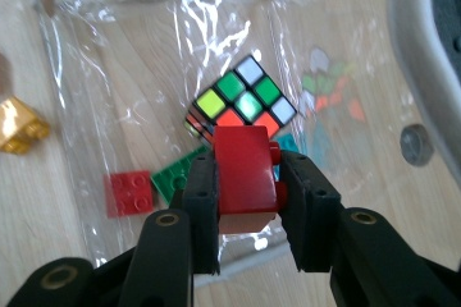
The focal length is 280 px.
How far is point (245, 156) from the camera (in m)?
0.09
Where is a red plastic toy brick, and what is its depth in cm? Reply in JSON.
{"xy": [129, 198], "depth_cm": 20.1}
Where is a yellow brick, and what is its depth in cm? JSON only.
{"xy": [10, 125], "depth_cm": 17.3}
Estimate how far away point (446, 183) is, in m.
0.33
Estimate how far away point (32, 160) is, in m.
0.20
